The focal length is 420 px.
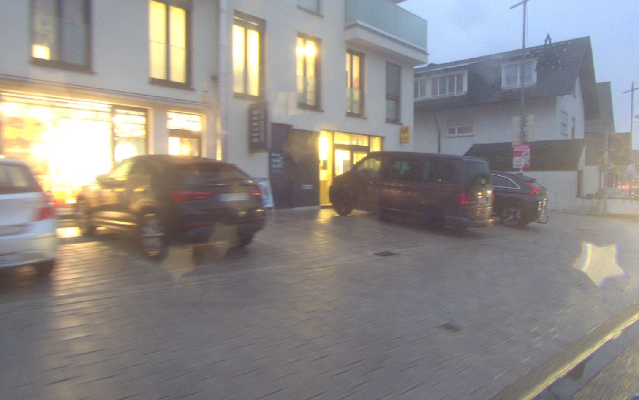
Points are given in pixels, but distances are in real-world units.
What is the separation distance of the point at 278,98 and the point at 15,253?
31.9 feet

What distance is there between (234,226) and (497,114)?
24.6 metres

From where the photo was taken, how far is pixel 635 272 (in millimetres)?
7387

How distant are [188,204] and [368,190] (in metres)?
6.82

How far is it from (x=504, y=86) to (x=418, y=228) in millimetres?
19546

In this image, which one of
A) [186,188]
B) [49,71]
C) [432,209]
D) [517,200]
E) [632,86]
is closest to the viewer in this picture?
[186,188]

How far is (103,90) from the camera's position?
9.30 meters

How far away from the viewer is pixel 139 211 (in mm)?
5323

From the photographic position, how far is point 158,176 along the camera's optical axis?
622 centimetres

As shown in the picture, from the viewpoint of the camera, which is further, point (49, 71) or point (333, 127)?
point (333, 127)

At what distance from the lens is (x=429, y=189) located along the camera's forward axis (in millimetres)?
10622

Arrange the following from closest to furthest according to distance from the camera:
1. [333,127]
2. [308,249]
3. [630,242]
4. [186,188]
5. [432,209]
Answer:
1. [186,188]
2. [308,249]
3. [432,209]
4. [630,242]
5. [333,127]

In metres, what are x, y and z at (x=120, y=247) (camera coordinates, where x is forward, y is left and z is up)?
(6.81, 3.25, -0.75)

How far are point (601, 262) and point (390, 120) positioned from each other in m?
10.7

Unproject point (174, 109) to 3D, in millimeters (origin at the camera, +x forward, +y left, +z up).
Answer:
(10880, 3808, 2276)

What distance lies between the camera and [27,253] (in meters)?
4.53

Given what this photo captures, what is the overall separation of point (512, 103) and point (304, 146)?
17.7 meters

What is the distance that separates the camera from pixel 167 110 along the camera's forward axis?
1063 centimetres

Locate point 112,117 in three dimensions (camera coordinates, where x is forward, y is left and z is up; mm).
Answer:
(11957, 5981, 2285)

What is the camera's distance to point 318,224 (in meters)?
10.3

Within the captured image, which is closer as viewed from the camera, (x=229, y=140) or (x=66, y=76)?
(x=66, y=76)

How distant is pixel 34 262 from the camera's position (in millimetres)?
4605
